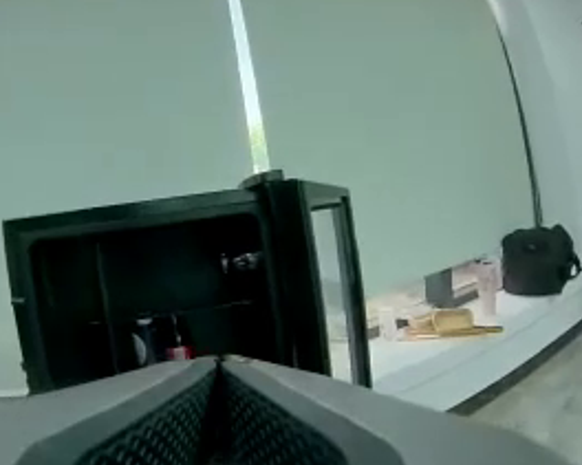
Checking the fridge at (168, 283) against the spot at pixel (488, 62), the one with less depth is the fridge at (168, 283).
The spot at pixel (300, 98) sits 1.3 m from the camera.
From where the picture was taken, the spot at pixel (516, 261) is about 1.7 m away.
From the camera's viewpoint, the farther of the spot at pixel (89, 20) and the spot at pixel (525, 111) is the spot at pixel (525, 111).
